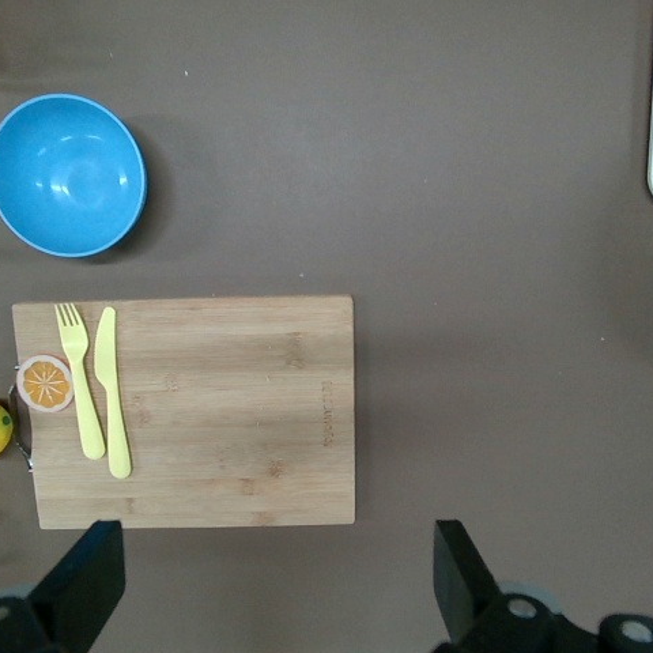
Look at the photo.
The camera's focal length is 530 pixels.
fingertip-to-cutting board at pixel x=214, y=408 lateral offset - Left by 3 in
the cutting board depth along approach from the gripper tips - 14 in
